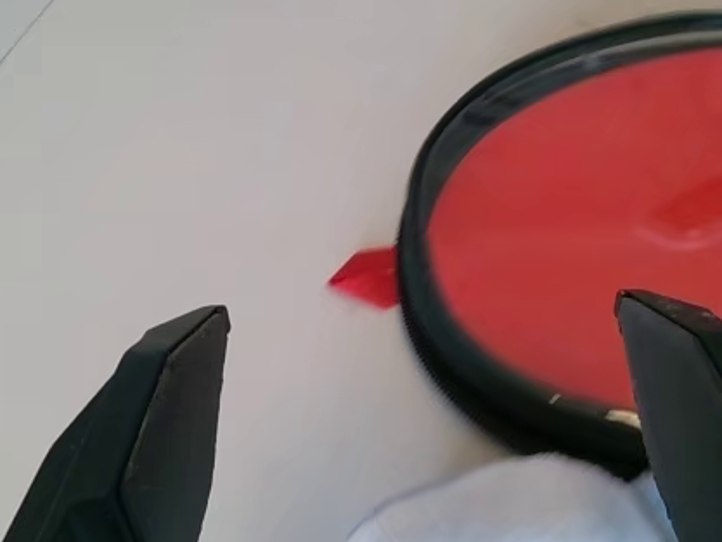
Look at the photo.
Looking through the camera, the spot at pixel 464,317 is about 23.8 cm away.
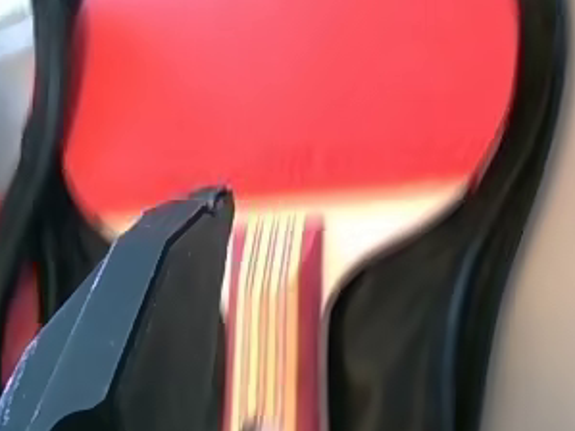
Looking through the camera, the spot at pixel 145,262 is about 10.3 cm away.
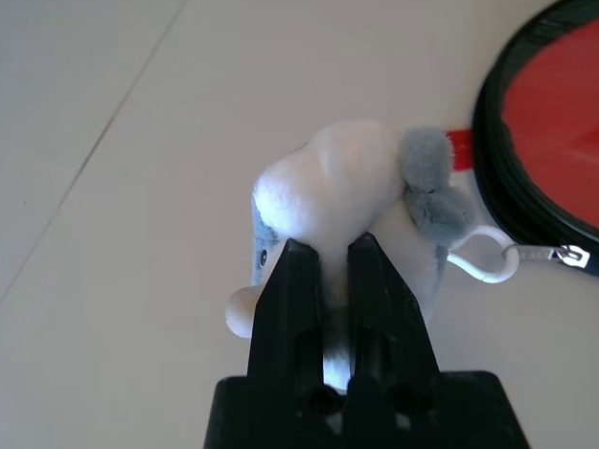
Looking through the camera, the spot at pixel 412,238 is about 12.3 cm away.
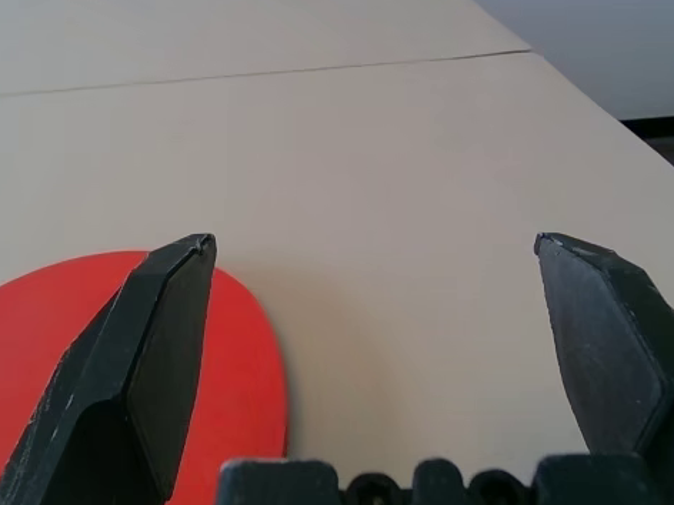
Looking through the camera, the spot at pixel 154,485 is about 8.9 cm away.
